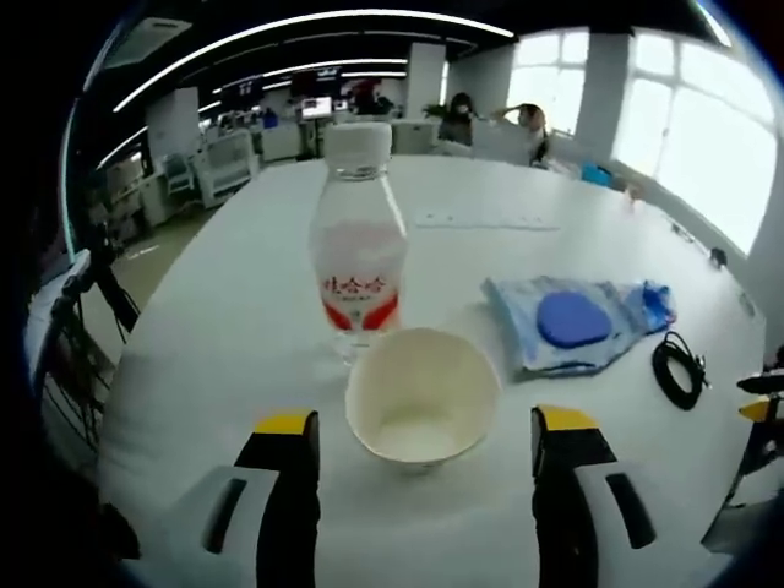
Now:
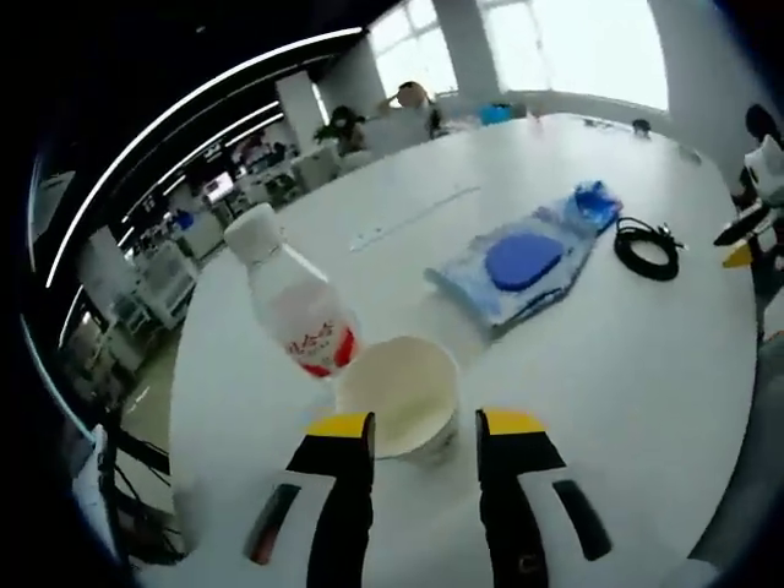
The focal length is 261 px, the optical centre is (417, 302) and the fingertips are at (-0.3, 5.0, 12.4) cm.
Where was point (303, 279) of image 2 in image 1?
[379, 220]
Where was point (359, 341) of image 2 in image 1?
[399, 314]
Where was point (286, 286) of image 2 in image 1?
[347, 219]
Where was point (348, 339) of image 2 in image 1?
[388, 307]
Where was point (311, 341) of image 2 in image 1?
[354, 287]
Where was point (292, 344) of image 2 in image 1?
[331, 280]
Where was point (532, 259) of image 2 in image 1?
[581, 324]
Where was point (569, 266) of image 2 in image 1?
[610, 349]
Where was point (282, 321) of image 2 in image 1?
[325, 253]
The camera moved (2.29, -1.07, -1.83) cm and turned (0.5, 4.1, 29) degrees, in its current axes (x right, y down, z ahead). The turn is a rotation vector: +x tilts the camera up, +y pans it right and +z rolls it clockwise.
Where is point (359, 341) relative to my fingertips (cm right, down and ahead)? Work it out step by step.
Same point in image 1: (399, 314)
Lens distortion: too large to triangulate
Depth ≈ 17.3 cm
Right of the camera ≈ -4.0 cm
Down from the camera ≈ 2.6 cm
Offset = (right, down, depth) − fingertips = (-4.0, 2.6, 17.3) − (-0.3, 5.0, 12.4) = (-3.7, -2.4, 4.9) cm
Between the fingers? no
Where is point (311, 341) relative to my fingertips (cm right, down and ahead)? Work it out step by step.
Same point in image 1: (354, 287)
Lens distortion: too large to triangulate
Depth ≈ 14.5 cm
Right of the camera ≈ -6.3 cm
Down from the camera ≈ 2.3 cm
Offset = (right, down, depth) − fingertips = (-6.3, 2.3, 14.5) − (-0.3, 5.0, 12.4) = (-6.0, -2.7, 2.1) cm
Between the fingers? no
